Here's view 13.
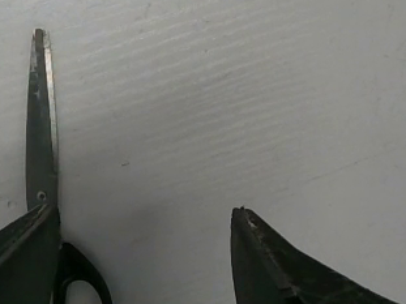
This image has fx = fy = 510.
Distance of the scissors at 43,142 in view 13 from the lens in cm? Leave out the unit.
21.8

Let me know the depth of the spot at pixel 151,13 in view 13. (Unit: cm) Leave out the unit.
21.5

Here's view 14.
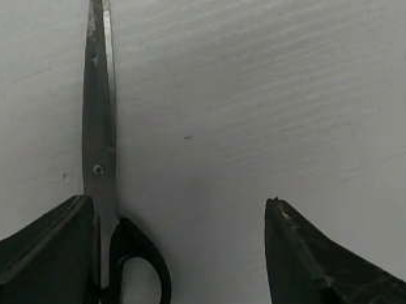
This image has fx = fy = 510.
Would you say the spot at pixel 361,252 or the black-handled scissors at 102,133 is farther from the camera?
spot at pixel 361,252

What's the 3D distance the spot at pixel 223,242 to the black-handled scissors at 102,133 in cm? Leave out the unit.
7.5

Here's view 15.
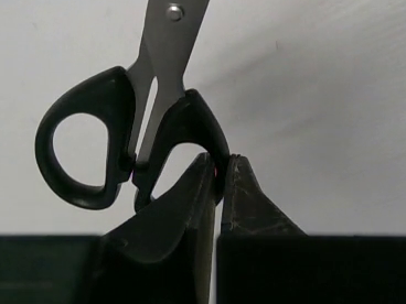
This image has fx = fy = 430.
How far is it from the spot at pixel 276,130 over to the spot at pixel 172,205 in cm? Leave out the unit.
21.9

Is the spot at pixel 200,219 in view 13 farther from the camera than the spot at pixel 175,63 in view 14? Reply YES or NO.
YES

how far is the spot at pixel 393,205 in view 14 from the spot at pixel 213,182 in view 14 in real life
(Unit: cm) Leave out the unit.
8.4

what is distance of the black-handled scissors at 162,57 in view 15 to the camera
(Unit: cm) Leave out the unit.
12.3

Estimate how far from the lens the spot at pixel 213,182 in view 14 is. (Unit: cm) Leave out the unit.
22.4

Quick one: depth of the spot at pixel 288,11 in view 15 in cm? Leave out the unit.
26.9

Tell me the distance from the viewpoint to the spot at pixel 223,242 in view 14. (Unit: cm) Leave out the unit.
23.5

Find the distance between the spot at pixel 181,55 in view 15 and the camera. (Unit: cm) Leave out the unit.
12.2

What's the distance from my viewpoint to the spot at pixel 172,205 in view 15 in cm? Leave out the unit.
9.8

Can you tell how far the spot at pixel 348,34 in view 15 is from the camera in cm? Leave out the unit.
26.8

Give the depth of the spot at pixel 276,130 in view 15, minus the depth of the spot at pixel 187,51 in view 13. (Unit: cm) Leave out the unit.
8.5

